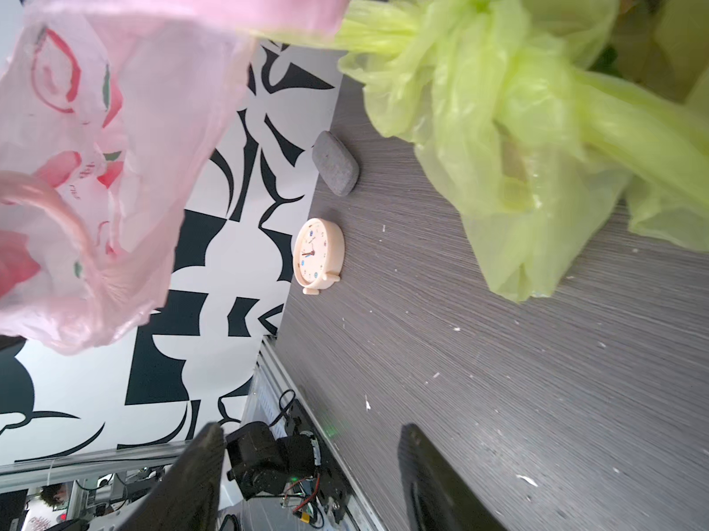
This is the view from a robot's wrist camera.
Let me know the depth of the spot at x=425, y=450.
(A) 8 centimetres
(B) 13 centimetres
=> (A)
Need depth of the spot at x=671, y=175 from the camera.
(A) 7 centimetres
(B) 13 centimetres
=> (B)
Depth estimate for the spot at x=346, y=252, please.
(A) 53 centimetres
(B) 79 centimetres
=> (A)
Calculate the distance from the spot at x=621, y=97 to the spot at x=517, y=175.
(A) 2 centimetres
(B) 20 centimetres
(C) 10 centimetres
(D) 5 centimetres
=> (D)
